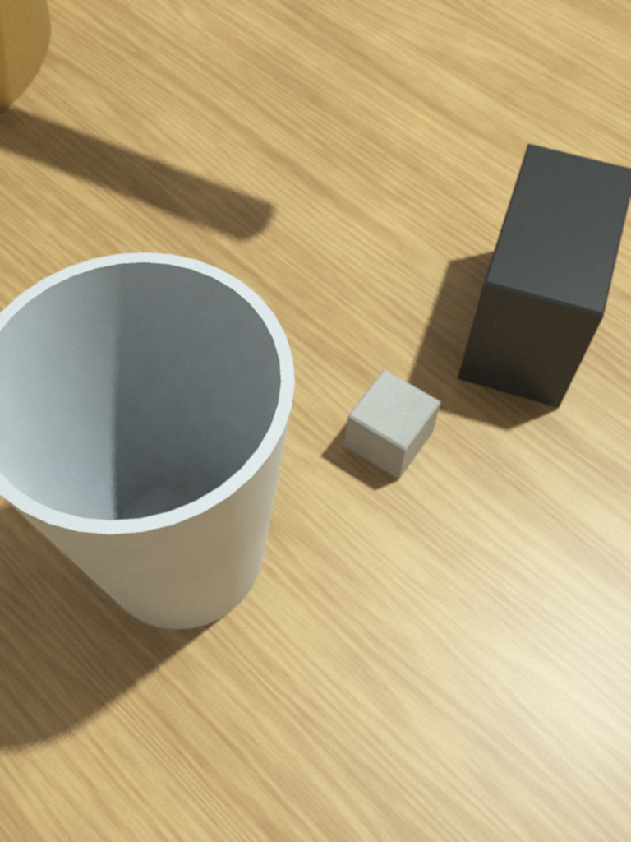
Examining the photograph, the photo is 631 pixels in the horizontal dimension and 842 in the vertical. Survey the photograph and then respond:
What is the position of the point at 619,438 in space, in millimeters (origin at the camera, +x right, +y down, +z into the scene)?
(107, 6, 314)

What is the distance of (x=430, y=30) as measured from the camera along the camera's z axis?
1.390 feet

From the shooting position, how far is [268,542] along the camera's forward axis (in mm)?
293

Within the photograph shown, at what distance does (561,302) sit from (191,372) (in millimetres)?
115

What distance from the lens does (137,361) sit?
24.8 cm

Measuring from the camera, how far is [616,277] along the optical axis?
0.350 metres

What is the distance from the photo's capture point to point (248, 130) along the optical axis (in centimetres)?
38.9

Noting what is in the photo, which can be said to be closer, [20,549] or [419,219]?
[20,549]

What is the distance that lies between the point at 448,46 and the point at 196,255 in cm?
16.8

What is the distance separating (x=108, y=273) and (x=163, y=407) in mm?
57

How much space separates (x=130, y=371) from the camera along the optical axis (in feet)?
0.821

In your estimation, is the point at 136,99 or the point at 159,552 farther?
the point at 136,99

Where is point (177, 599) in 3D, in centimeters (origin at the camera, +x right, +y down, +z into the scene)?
(-3.7, 4.8, 24.1)

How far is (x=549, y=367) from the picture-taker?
0.301 m

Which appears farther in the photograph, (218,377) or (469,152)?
(469,152)

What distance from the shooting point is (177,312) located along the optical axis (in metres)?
0.232

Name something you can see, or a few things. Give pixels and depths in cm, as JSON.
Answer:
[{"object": "cube", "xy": [391, 423], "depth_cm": 29.0}, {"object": "box", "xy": [548, 275], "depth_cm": 27.8}]

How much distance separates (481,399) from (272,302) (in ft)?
0.288
